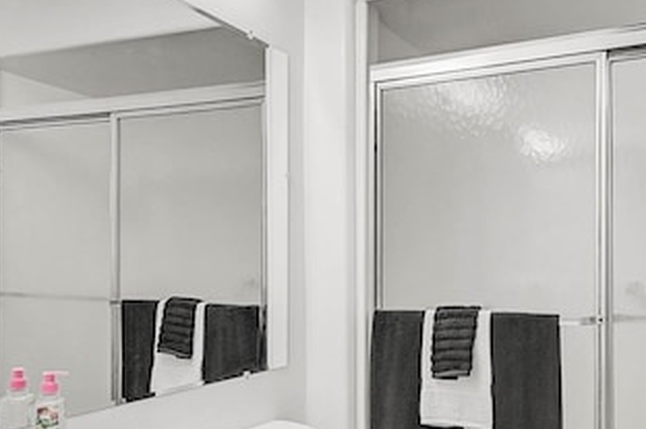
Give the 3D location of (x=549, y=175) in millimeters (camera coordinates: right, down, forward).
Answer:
(641, -114, 1801)

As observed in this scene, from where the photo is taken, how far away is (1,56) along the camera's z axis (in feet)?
4.67

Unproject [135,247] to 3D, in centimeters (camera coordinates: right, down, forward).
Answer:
(-42, 8, 166)

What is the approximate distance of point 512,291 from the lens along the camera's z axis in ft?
6.02

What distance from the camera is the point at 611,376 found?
5.43 feet

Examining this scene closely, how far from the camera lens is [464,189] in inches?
76.9

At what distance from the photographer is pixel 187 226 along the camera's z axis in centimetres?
179

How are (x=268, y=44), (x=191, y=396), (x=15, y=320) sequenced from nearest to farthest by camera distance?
1. (x=15, y=320)
2. (x=191, y=396)
3. (x=268, y=44)

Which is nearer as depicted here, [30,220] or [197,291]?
[30,220]

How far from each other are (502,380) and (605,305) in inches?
14.1

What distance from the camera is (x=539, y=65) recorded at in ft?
6.01

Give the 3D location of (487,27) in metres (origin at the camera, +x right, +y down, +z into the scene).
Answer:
(0.61, -0.68, 2.40)

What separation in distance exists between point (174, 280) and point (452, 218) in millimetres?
796

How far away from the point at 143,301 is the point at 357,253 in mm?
686

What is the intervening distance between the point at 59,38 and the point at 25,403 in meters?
0.74

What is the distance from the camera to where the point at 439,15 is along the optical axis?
2.46m

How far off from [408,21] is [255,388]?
1.38 metres

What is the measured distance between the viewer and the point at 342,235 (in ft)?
6.87

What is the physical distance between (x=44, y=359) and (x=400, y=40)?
159cm

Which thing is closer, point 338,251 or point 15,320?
point 15,320

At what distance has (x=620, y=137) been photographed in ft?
5.55

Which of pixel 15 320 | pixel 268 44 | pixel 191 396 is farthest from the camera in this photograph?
pixel 268 44
